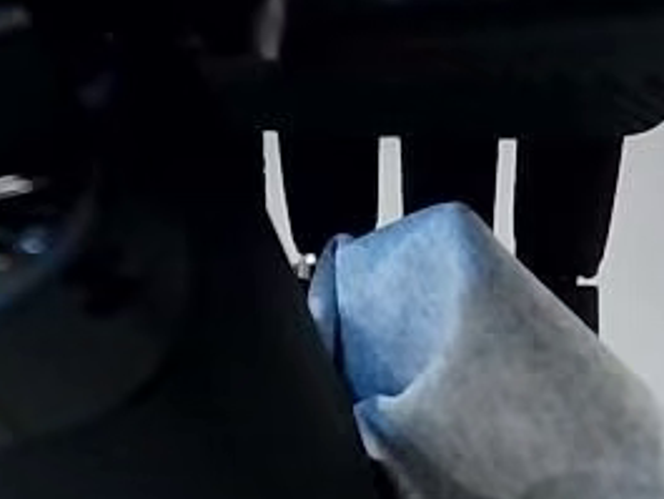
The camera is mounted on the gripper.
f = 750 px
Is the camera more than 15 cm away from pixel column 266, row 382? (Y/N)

N

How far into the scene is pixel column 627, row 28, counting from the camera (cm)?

Around 6.3 cm.

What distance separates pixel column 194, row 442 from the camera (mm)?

Looks like 61 mm.

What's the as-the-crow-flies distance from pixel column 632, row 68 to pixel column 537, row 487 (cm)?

It comes to 4.0 cm.

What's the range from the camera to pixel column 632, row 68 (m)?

Roughly 0.066 m from the viewpoint.

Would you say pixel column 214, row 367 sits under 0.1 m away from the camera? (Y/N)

Y

